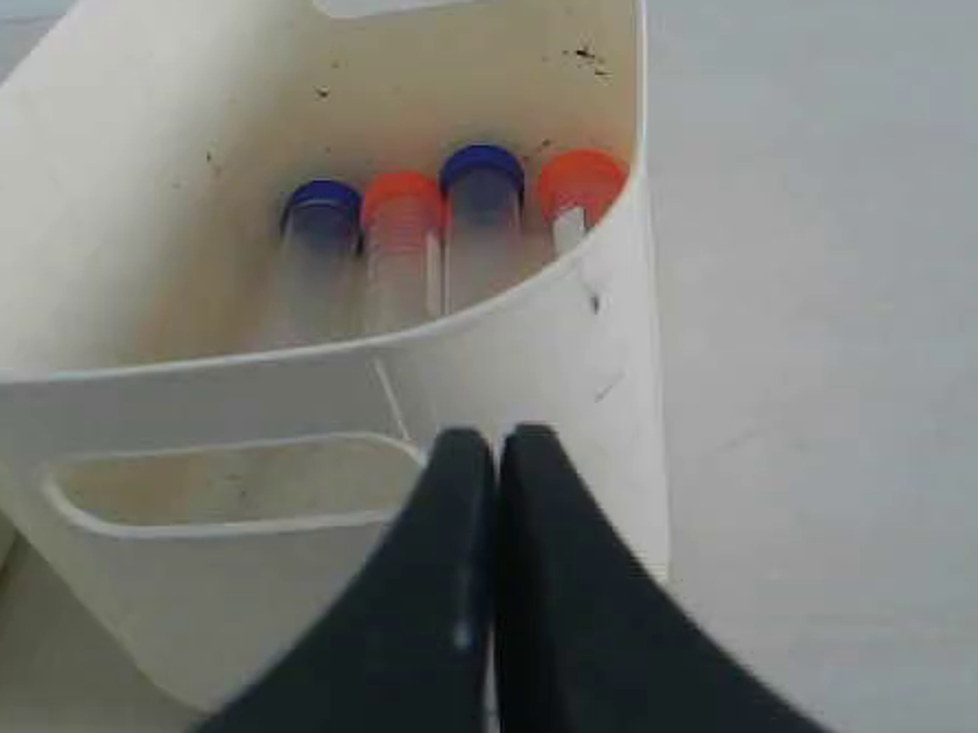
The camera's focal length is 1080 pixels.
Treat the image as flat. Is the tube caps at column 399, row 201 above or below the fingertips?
Above.

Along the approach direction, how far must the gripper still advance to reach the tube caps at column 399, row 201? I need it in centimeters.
30.6 cm.

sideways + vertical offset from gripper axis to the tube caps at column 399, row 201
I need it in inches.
Left by 1.5 in, down by 2.9 in.

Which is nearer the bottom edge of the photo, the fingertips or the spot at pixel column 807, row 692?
The spot at pixel column 807, row 692.

